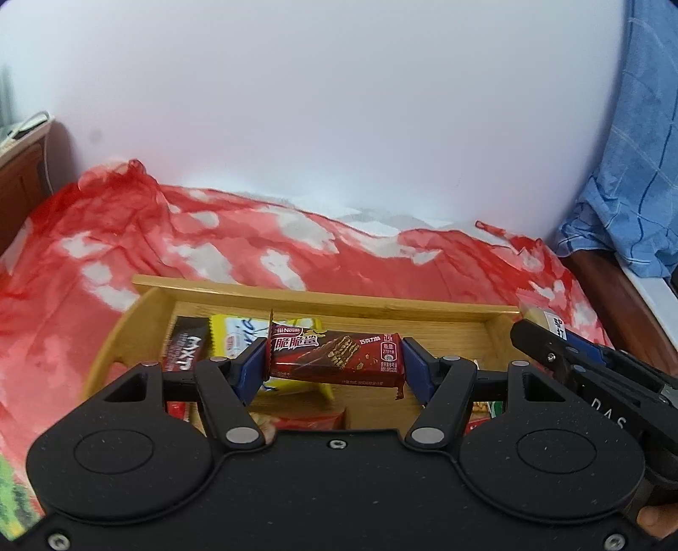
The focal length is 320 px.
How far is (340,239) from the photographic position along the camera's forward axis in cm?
38.4

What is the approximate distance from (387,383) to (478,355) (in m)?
0.182

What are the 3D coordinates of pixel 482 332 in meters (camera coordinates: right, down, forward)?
(0.146, 0.065, 0.290)

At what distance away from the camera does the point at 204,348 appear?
0.209 metres

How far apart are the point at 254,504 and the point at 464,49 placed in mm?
483

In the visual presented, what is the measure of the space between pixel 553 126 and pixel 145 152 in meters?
0.666

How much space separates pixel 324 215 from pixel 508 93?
33.9 centimetres

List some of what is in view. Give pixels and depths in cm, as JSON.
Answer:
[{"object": "red chocolate wafer bar", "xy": [334, 358], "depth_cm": 12.8}, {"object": "yellow packet", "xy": [237, 335], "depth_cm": 21.8}, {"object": "wooden tray", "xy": [322, 296], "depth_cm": 26.6}, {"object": "dark wrapped bar", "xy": [186, 345], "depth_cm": 20.8}]

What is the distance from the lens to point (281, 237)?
36.4 cm

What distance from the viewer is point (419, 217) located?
0.516m

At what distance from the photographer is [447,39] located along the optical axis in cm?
32.3

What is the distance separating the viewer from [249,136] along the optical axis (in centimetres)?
41.5

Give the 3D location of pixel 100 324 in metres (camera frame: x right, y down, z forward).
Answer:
(-0.209, 0.050, 0.219)

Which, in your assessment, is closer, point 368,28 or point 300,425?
point 300,425

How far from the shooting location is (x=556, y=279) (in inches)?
17.29

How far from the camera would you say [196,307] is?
247 mm

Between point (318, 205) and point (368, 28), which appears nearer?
point (368, 28)

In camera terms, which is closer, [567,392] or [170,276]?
[567,392]
